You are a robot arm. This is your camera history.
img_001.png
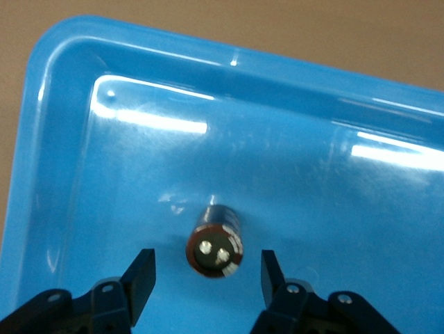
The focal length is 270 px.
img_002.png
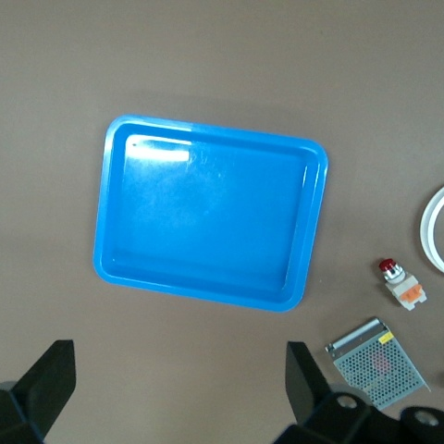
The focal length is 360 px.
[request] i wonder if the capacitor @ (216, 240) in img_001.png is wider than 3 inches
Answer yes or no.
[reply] no
